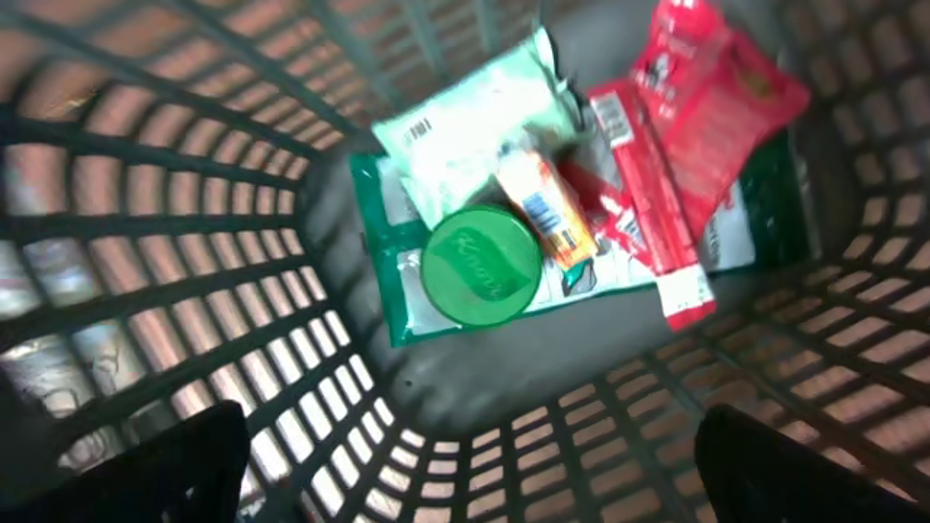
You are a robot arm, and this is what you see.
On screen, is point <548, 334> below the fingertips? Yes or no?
No.
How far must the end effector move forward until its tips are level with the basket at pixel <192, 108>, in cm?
For the fingertips to be even with the basket at pixel <192, 108>, the arm must advance 14.5 cm.
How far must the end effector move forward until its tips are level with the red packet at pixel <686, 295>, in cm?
For the fingertips to be even with the red packet at pixel <686, 295>, the arm must advance 17.5 cm.
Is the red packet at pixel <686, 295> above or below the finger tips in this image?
In the image, the red packet at pixel <686, 295> is above the finger tips.
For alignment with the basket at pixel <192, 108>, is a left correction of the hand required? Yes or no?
yes
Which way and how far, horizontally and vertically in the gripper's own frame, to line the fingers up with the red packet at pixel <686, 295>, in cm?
The in-plane displacement from the gripper axis to the red packet at pixel <686, 295> amounts to 13.1 cm to the right and 7.1 cm down.
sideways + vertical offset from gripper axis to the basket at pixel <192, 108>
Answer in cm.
The sideways and vertical offset from the gripper's axis to the basket at pixel <192, 108> is 12.2 cm to the left and 4.2 cm up.
